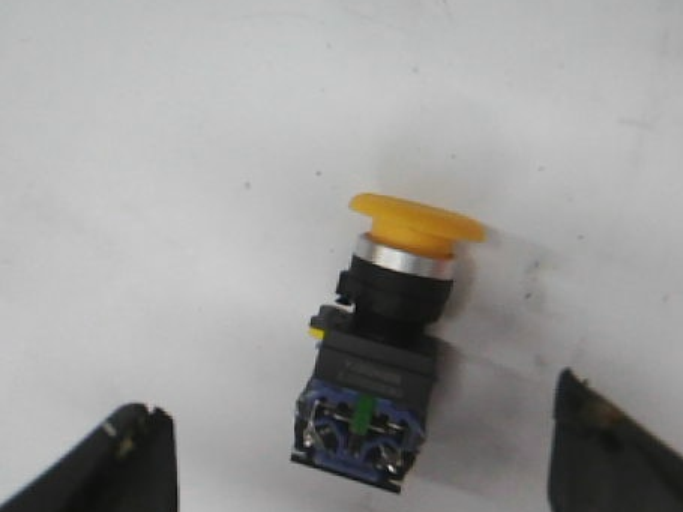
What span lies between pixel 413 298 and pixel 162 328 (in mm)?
84

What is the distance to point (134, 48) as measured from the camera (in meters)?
0.228

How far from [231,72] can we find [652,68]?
12.4 centimetres

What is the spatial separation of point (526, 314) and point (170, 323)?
0.110m

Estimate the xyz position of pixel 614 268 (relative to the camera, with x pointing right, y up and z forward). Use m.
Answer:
(0.081, -0.004, 0.221)

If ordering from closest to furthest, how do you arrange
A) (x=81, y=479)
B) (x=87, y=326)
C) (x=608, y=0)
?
(x=81, y=479)
(x=608, y=0)
(x=87, y=326)

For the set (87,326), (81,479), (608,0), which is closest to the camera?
(81,479)

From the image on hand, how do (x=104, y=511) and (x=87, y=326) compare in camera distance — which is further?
(x=87, y=326)

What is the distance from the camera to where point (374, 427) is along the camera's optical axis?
197 mm

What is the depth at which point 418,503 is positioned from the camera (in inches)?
9.06

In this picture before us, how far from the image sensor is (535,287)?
0.733 feet

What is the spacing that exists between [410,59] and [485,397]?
0.105 m

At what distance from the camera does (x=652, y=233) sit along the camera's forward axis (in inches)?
8.63

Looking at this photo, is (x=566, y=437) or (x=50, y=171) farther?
(x=50, y=171)

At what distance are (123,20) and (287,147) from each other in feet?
0.209

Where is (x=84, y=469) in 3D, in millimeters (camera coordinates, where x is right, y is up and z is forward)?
(-31, -26, 91)

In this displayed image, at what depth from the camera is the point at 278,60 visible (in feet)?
0.737

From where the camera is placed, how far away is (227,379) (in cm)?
23.3

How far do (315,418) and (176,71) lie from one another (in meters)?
0.113

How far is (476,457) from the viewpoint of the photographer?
22.8 centimetres

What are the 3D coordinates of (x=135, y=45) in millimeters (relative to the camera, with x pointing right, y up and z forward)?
(-63, 65, 228)

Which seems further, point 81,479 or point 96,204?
point 96,204

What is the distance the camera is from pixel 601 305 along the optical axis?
0.729 ft
